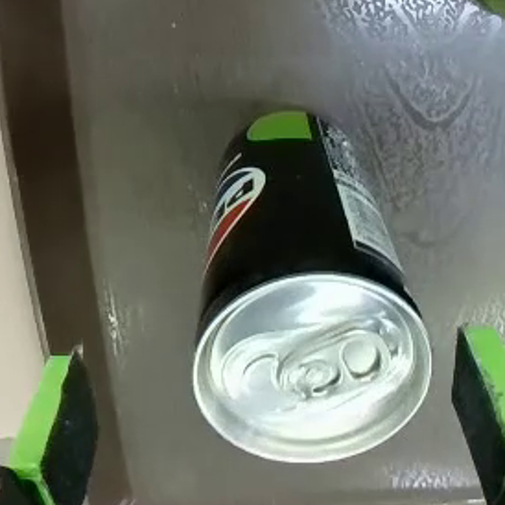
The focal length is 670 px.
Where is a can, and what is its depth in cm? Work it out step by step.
Pixel: (312, 347)
Edges: (205, 276), (412, 300)
Apparent size = √((412 − 205)² + (300 − 276)²) = 208 px
Physical size ≈ 4.6 cm
Distance from the camera = focal length × physical size / apparent size = 670 × 4.6 / 208 = 14.8 cm
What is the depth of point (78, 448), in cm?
11.5
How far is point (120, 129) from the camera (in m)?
0.24
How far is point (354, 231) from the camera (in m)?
0.15
